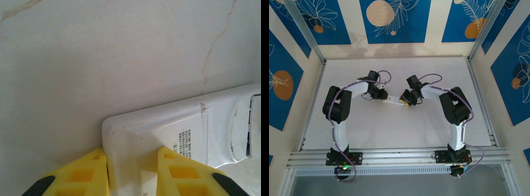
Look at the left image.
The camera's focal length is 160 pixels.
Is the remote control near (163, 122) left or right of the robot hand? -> My answer: right.
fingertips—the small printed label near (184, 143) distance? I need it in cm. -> Roughly 3.1 cm.
